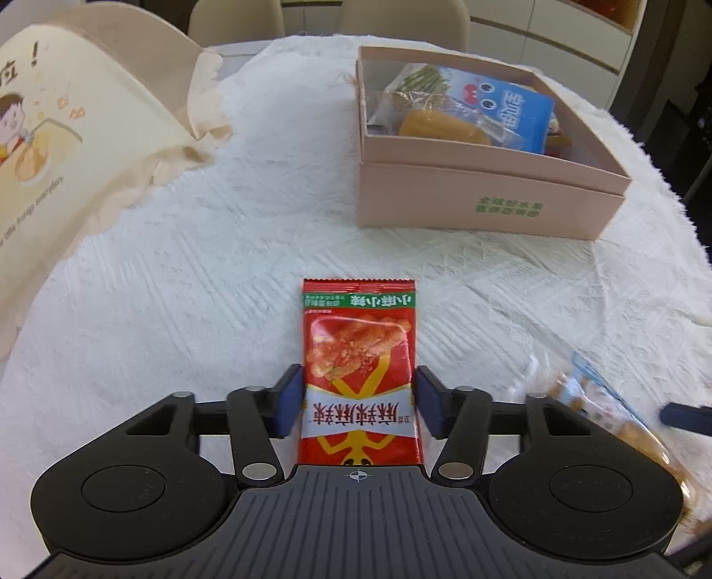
1. How far away does point (571, 397) sit from the point where this was shot (mm)?
158 millimeters.
2. What's the length of the vector from point (578, 497) to point (415, 121) (mm)?
226 millimeters.
3. Could you estimate how far point (559, 282) is from the camera (mm)?
201 millimeters.
4. At what distance from the camera does point (445, 226) appear (mm)?
218 millimeters.
5. Which would the camera see as farther away: point (415, 121) or point (578, 497)?
Point (415, 121).
